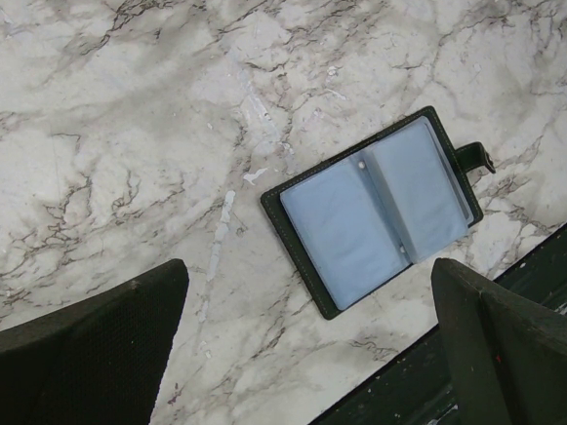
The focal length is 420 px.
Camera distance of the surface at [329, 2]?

31.2 centimetres

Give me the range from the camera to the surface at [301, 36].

30.7 centimetres

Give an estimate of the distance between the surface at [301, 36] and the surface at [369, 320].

21.7 centimetres

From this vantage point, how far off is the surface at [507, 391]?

8.5 centimetres

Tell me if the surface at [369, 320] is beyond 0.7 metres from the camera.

no

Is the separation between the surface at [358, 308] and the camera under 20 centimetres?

no

